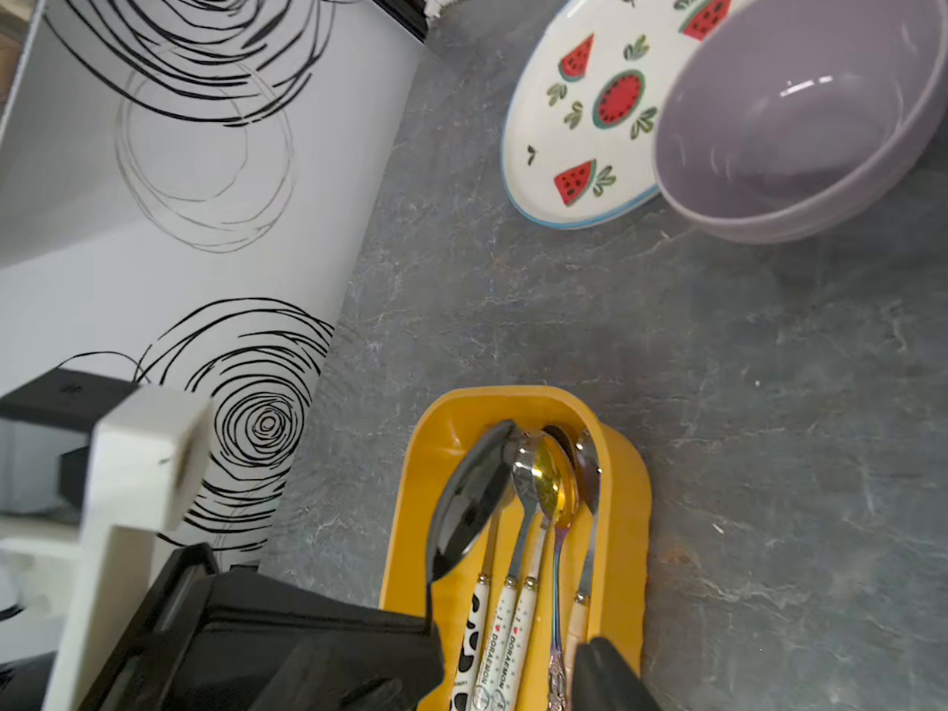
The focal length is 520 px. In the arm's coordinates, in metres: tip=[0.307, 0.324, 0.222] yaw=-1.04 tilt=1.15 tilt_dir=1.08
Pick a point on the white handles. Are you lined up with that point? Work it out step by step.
White handles: pixel (493, 658)
Going straight down, the gripper lands at: (829, 646)
Gap right in the picture ≈ -0.182 m
Gap up in the picture ≈ -0.012 m
Picture right, in the arm's axes = (cos(yaw), sin(yaw)) = (cos(-1.04), sin(-1.04)) = (0.506, -0.862)
Picture up, in the arm's axes = (-sin(yaw), cos(yaw)) = (0.862, 0.506)
Move = gap right · picture right + gap up · picture up = -0.182 · (0.506, -0.862) + (-0.012) · (0.862, 0.506) = (-0.102, 0.151) m
Target = tip + move = (0.307, 0.324) + (-0.102, 0.151) = (0.205, 0.475) m
Distance to move = √((-0.102)² + 0.151²) = 0.182 m
Lined up (within 0.02 m)? 0.182 ≥ 0.02, so no
